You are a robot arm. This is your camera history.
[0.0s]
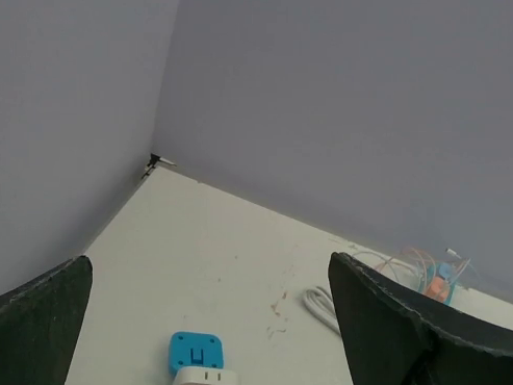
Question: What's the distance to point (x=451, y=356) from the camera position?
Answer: 7.1 cm.

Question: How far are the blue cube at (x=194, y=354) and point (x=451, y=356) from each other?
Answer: 45.0 cm.

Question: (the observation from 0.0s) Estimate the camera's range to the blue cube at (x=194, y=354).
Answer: 47.6 cm.

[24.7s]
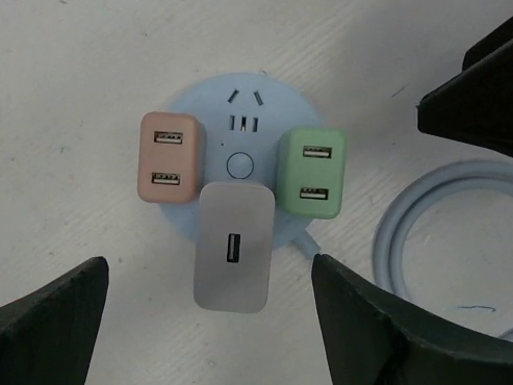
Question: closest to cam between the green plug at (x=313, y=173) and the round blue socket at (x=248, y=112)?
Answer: The green plug.

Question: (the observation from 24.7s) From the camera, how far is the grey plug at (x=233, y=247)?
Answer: 16.7 cm.

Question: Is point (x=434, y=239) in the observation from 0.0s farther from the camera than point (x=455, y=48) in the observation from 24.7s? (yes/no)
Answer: Yes.

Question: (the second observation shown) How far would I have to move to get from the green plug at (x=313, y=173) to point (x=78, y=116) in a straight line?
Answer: 15.3 cm.

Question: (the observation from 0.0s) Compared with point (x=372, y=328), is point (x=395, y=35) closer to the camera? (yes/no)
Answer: No.

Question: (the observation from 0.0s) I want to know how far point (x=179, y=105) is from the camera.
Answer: 77.8 cm.

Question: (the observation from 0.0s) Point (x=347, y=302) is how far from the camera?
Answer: 12.9 cm.

